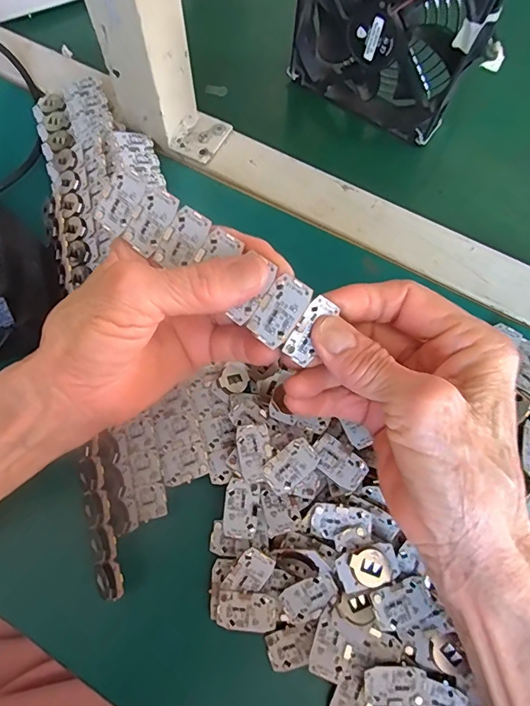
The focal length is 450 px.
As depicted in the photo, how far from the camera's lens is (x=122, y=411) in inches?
8.07

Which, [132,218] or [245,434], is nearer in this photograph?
[132,218]

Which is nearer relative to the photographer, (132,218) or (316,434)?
(132,218)

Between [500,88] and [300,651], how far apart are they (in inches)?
17.21

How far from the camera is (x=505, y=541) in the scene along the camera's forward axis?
0.538ft

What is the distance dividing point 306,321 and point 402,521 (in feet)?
0.303

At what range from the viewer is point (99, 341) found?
17.7cm

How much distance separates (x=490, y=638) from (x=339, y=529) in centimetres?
7.6

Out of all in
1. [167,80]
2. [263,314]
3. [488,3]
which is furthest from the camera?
[167,80]

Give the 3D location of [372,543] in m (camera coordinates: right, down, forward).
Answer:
(0.052, 0.095, 0.229)

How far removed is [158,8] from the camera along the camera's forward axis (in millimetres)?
250

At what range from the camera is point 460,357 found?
0.608 ft

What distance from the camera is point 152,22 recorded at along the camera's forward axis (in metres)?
0.250

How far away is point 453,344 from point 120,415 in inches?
5.80

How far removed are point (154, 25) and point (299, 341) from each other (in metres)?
0.205

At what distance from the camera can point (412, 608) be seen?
223 millimetres

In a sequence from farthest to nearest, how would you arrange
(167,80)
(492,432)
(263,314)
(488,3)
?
1. (167,80)
2. (488,3)
3. (263,314)
4. (492,432)

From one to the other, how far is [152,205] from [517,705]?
0.244m

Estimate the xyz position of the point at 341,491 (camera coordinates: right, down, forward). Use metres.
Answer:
(0.040, 0.073, 0.242)

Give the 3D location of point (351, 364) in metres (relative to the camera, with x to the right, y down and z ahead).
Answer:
(0.035, 0.005, 0.188)

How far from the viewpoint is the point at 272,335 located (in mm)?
192

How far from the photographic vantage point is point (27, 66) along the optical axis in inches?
14.34

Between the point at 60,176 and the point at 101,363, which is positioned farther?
the point at 60,176
